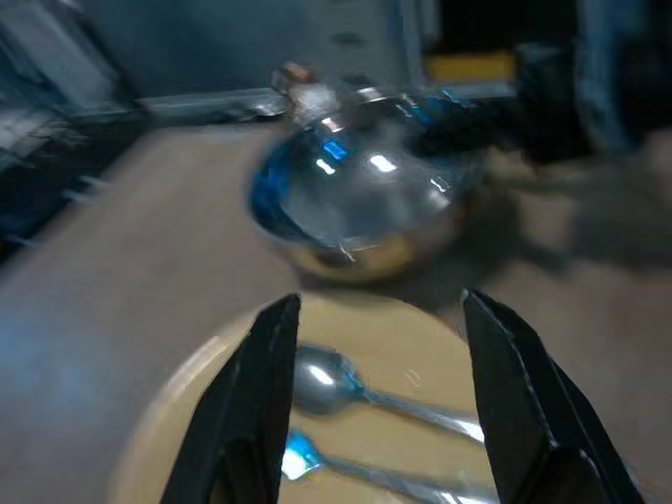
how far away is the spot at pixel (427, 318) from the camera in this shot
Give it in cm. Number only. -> 24.1
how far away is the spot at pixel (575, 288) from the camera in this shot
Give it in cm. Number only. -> 25.1
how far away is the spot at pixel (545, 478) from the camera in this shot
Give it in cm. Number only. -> 7.1
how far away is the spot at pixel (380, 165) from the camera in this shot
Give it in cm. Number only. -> 33.4
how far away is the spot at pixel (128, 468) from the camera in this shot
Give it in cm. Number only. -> 22.8
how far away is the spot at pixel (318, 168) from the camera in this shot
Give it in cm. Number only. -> 34.9
